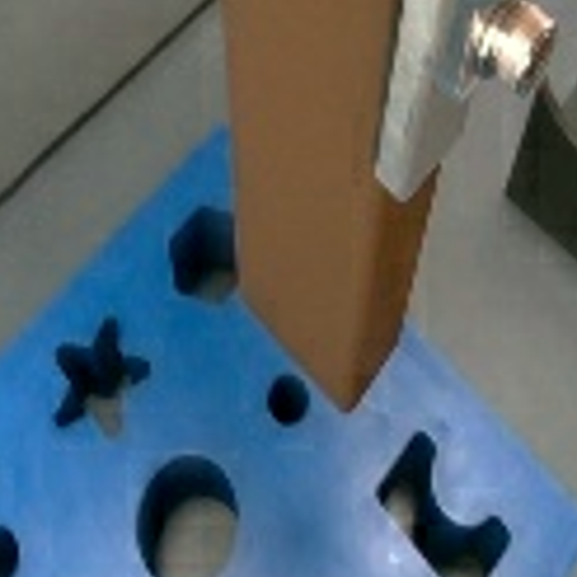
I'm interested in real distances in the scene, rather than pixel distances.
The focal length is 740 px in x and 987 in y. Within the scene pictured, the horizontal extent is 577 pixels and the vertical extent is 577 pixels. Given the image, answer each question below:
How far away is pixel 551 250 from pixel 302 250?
267 mm

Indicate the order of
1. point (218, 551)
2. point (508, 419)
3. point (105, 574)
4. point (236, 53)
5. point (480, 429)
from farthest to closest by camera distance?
point (508, 419), point (218, 551), point (480, 429), point (105, 574), point (236, 53)

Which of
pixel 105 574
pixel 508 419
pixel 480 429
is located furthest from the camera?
pixel 508 419

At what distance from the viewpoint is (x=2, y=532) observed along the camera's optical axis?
1.062 feet

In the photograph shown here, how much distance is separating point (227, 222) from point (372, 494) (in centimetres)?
12.7

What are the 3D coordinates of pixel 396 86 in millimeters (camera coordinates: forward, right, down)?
(129, 19, -27)

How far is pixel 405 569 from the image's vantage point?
1.018ft

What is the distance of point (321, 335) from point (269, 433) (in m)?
0.124

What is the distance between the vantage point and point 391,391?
1.106 ft

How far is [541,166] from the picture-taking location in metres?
0.397

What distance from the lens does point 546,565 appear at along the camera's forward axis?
1.019ft

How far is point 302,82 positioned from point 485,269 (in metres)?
0.281

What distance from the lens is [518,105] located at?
0.455 meters

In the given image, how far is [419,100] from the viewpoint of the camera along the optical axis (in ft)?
0.416

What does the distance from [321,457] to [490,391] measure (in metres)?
0.111

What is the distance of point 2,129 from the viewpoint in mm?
423

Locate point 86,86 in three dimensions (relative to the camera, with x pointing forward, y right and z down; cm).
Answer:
(44.5, -12.5, -9.4)

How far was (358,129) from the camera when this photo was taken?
148 millimetres

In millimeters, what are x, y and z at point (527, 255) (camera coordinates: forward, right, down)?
(418, 134, -15)

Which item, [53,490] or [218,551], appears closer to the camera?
[53,490]

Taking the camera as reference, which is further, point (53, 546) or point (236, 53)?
point (53, 546)

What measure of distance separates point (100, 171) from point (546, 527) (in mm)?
284
